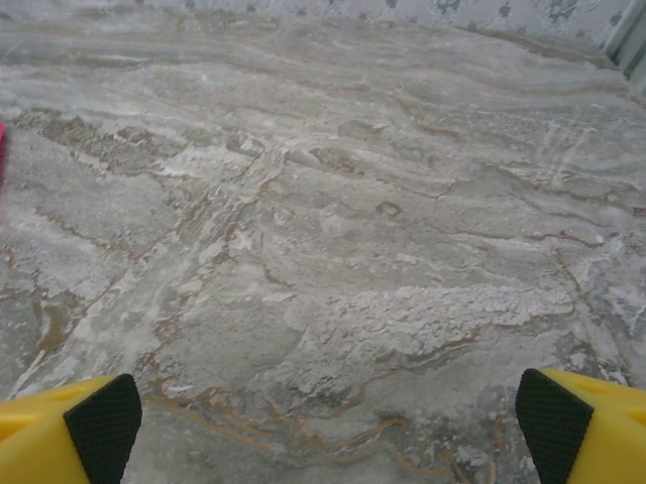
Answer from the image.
Q: The surface at 354,48 or the surface at 398,408, which one's closer?
[1] the surface at 354,48
[2] the surface at 398,408
A: 2
Q: distance from camera to the surface at 533,189?
[1] 25.5 cm
[2] 15.1 cm
A: 1
Q: Checking: how far is the surface at 44,378 from my camera right now?
[1] 10.8 cm
[2] 24.4 cm
[3] 36.7 cm
[4] 16.2 cm
A: 4
Q: Give me the direct distance from the surface at 446,72 to the surface at 44,378.
[1] 170.0 cm
[2] 35.3 cm
[3] 77.5 cm
[4] 373.0 cm
A: 2
Q: Could you tell me how far apart the surface at 398,408 and the surface at 536,59 really are?
[1] 62.1 cm
[2] 184.9 cm
[3] 36.0 cm
[4] 107.2 cm
A: 3
Q: How far does the camera sit from the surface at 8,180?
[1] 23.0 cm
[2] 10.6 cm
[3] 2.2 cm
[4] 4.9 cm
A: 1
Q: What's the distance from my viewpoint to the surface at 536,59?
[1] 36.9 cm
[2] 58.0 cm
A: 1
